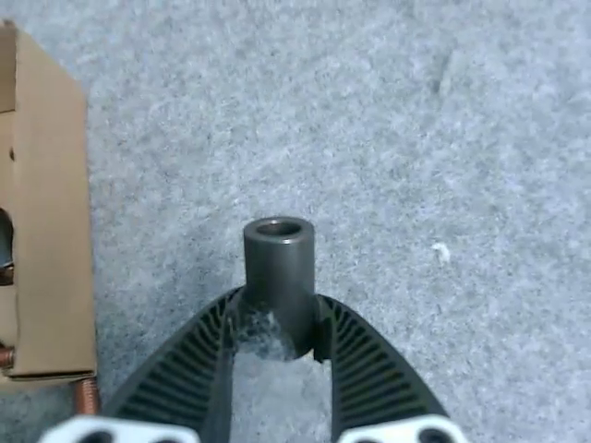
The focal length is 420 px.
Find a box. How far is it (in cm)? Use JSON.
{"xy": [52, 211], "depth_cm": 17.4}
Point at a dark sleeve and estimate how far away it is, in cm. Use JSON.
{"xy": [278, 262], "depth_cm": 10.7}
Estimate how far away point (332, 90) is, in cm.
20.9
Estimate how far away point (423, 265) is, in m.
0.178
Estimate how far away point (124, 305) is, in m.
0.188
